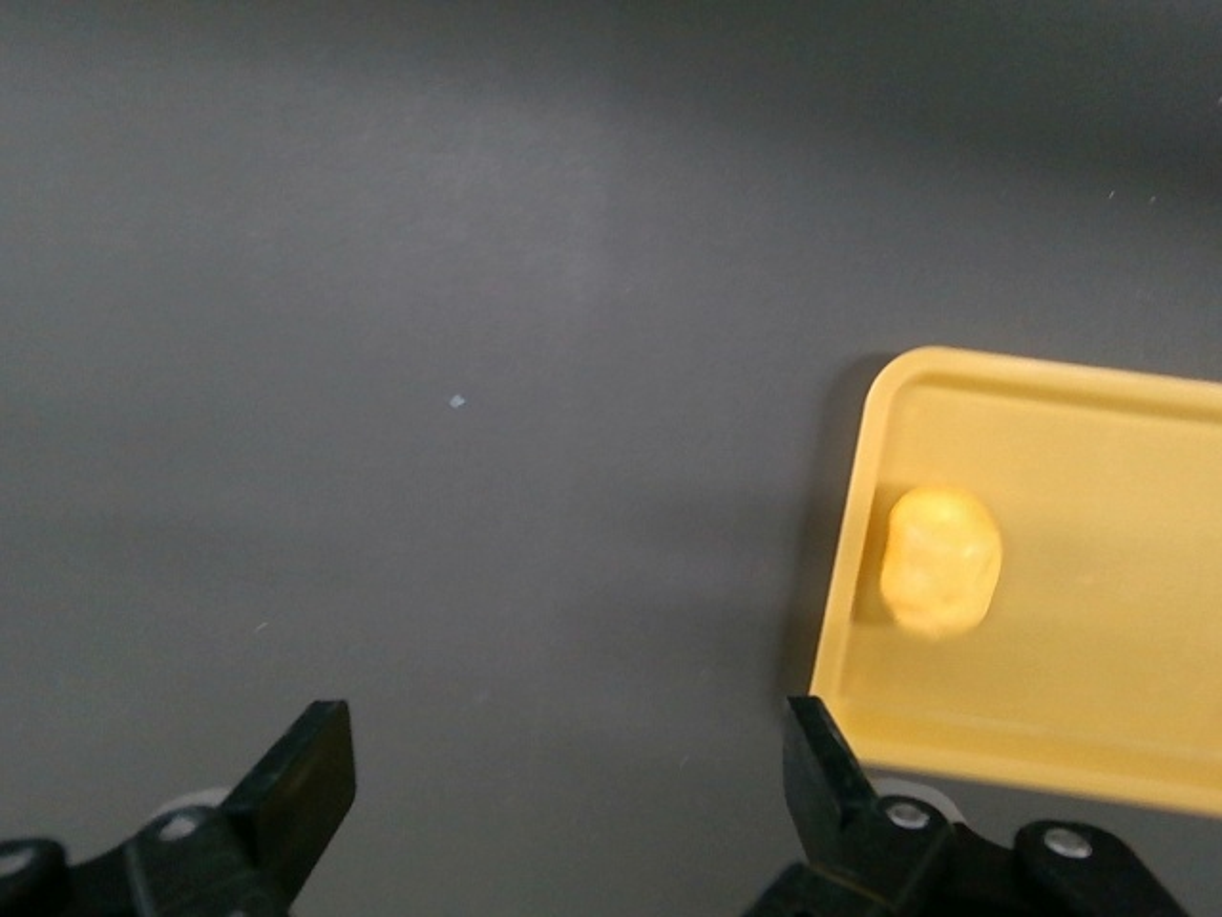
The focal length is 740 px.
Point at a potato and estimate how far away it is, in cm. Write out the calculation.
Position in the image: (944, 562)
Edge pixels: (929, 637), (953, 490)
Apparent size = sqrt((953 - 929)^2 + (637 - 490)^2) = 149 px
Actual size ≈ 8.8 cm
Distance = focal length * actual size / apparent size = 740 * 8.8 / 149 = 43.7 cm
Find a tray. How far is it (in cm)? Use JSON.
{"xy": [1108, 631], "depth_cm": 47.5}
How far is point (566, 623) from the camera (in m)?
0.502
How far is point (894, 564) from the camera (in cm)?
43.6
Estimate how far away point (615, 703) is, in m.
0.510
